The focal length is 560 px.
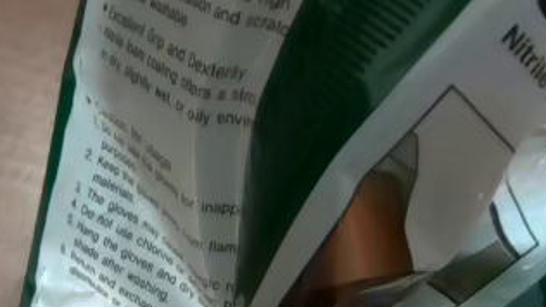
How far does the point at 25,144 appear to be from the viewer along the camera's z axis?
149mm

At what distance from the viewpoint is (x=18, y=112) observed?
0.147 meters

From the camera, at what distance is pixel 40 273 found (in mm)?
154

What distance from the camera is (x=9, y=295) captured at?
16.3 cm

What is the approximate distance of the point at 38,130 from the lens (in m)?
0.148
